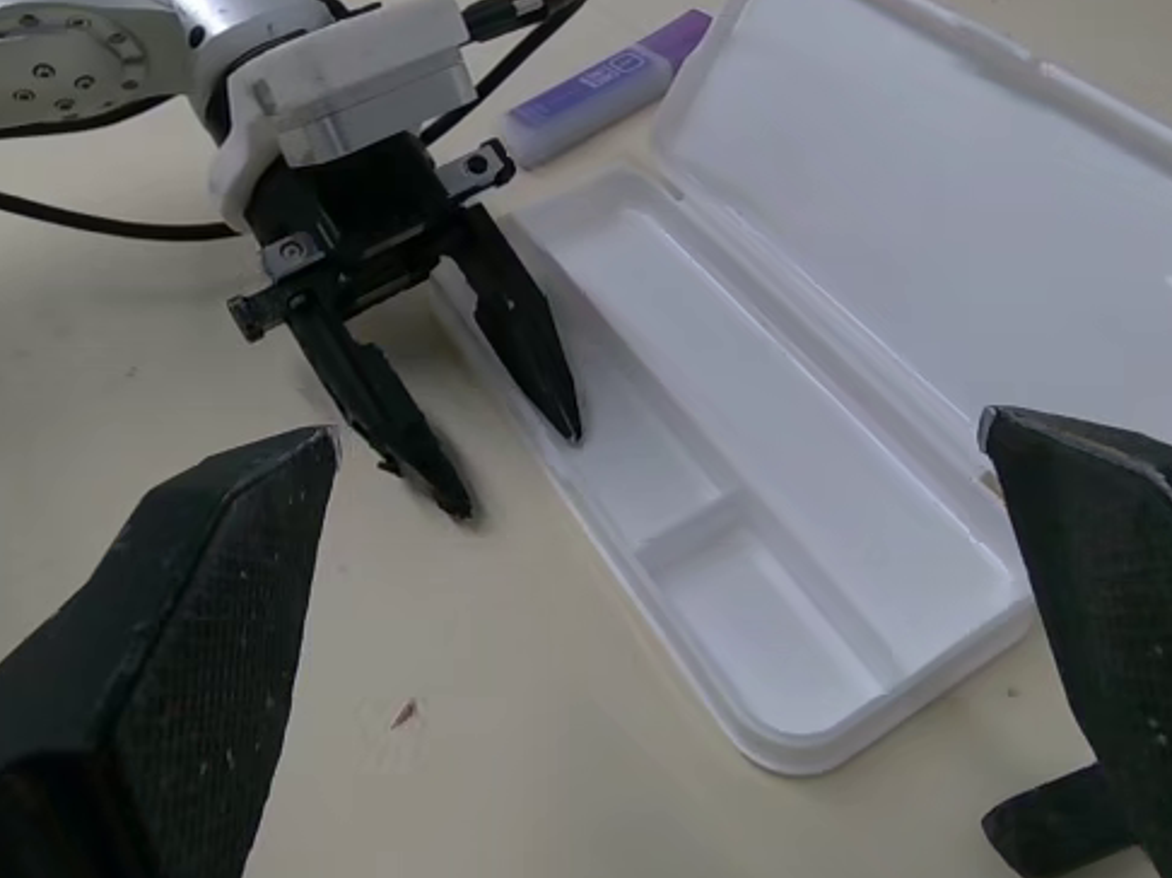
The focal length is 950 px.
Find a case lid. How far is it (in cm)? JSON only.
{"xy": [1035, 247], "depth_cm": 23.8}
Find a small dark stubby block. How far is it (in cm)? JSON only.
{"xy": [162, 698], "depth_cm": 6.2}
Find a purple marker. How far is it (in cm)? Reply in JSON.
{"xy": [553, 121], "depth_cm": 36.9}
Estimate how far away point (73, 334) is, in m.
0.322
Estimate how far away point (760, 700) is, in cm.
21.8
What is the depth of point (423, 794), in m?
0.215
